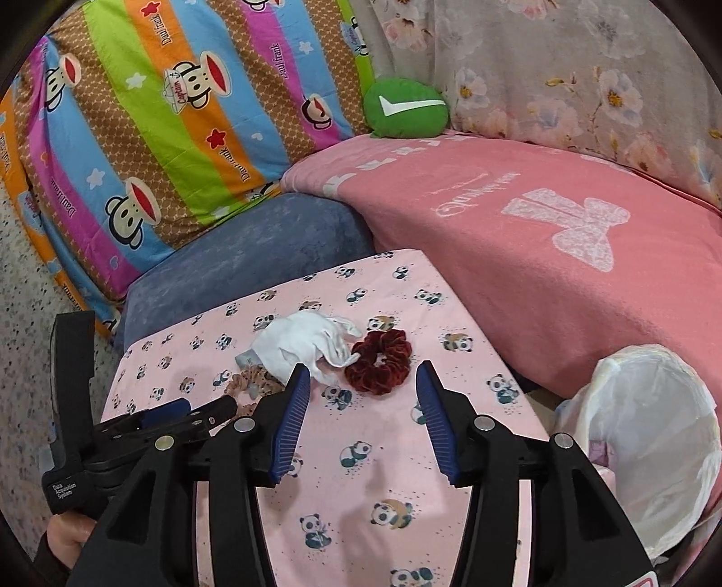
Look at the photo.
Taking the blue cushion at (289, 237) as reference, the green cushion at (402, 109) appears on the right side in the photo.
Sliding the blue cushion at (289, 237) over to the dark red scrunchie would move it in the image in this vertical direction: down.
Considering only the image's vertical axis, the way the blue cushion at (289, 237) lies from the green cushion at (402, 109) is down.
depth from camera, the dark red scrunchie vs the green cushion at (402, 109): closer
the blue cushion at (289, 237) is the destination; in depth from the camera, the dark red scrunchie goes farther
